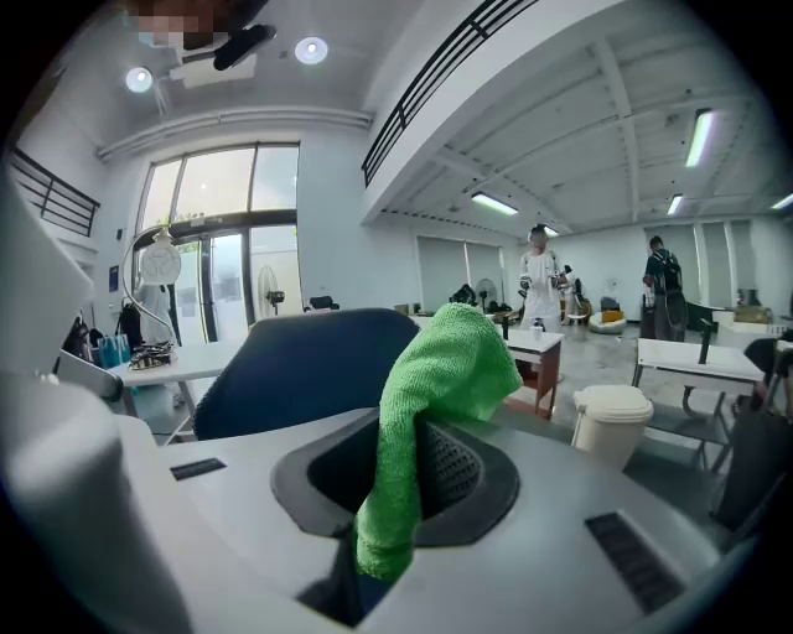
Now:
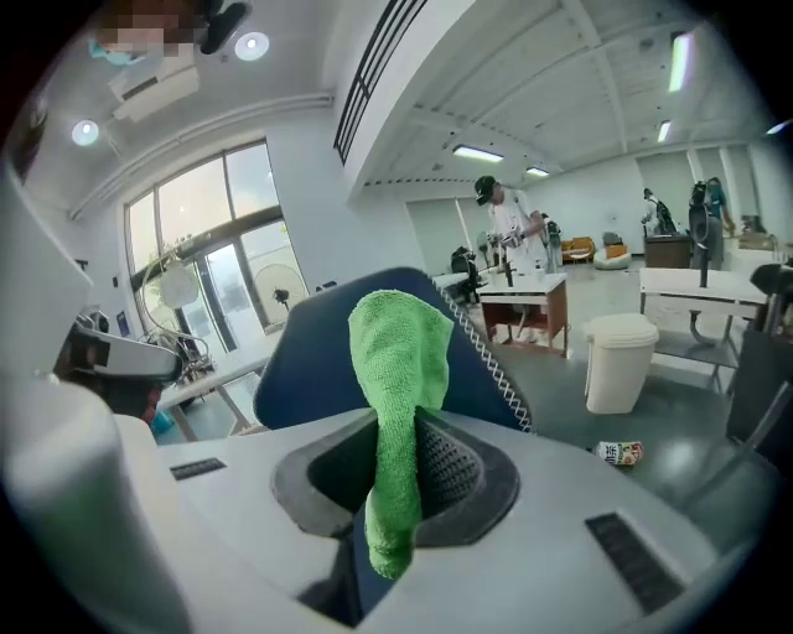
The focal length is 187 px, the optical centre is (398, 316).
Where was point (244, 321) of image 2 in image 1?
[231, 313]
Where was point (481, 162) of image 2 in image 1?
[496, 212]
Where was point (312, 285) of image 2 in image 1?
[308, 295]
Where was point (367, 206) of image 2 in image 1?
[380, 231]
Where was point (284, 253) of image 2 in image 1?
[289, 256]
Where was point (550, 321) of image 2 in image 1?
[540, 381]
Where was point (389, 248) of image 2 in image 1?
[392, 276]
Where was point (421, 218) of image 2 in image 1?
[428, 255]
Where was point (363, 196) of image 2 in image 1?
[378, 221]
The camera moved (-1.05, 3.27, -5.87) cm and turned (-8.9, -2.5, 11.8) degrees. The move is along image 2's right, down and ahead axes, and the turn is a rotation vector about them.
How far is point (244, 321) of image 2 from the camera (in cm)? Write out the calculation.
Match in image 1: (231, 313)
Lens distortion: too large to triangulate
Depth by eye: about 283.6 cm
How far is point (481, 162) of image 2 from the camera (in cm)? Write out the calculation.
Match in image 1: (496, 212)
Lens distortion: too large to triangulate
Depth by eye: about 313.9 cm
